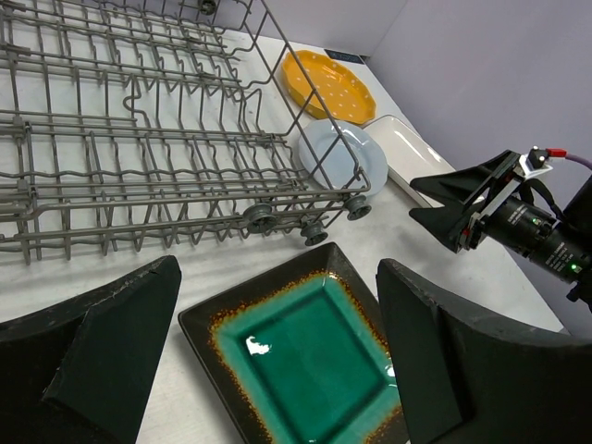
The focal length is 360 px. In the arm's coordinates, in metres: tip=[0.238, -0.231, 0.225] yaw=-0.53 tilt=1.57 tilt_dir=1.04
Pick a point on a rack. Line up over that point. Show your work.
Rack: at (136, 143)
Going straight down, the gripper lands at: (168, 393)
Offset right in the picture ~ -0.095 m
Offset up in the picture ~ 0.259 m
Picture right, in the arm's axes = (cos(yaw), sin(yaw)) = (cos(-0.53), sin(-0.53)) = (0.863, -0.506)
Picture up, in the arm's axes = (-sin(yaw), cos(yaw)) = (0.506, 0.863)
Move = offset right * picture right + offset up * picture up = -0.095 * (0.863, -0.506) + 0.259 * (0.506, 0.863) = (0.049, 0.272) m
New position = tip + move = (0.238, -0.231) + (0.049, 0.272) = (0.287, 0.041) m
Distance to move = sqrt(0.049**2 + 0.272**2) = 0.276 m
Lined up to begin with (within 0.02 m)? 0.276 >= 0.02, so no
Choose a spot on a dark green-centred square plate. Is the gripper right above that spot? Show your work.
Dark green-centred square plate: at (290, 347)
Going straight down, the gripper lands at: (168, 393)
Offset right in the picture ~ 0.105 m
Offset up in the picture ~ 0.052 m
Picture right, in the arm's axes = (cos(yaw), sin(yaw)) = (cos(-0.53), sin(-0.53)) = (0.863, -0.506)
Picture up, in the arm's axes = (-sin(yaw), cos(yaw)) = (0.506, 0.863)
Move = offset right * picture right + offset up * picture up = 0.105 * (0.863, -0.506) + 0.052 * (0.506, 0.863) = (0.117, -0.008) m
New position = tip + move = (0.238, -0.231) + (0.117, -0.008) = (0.355, -0.239) m
Distance to move = sqrt(0.117**2 + (-0.008)**2) = 0.117 m
Lined up (within 0.02 m)? 0.117 >= 0.02, so no
